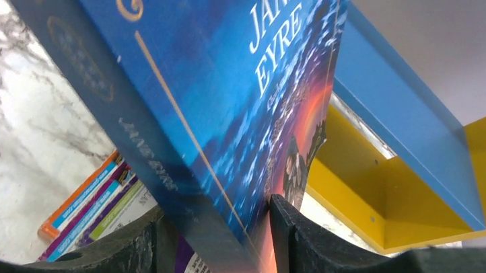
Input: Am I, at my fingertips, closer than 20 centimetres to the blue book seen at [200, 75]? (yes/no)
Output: yes
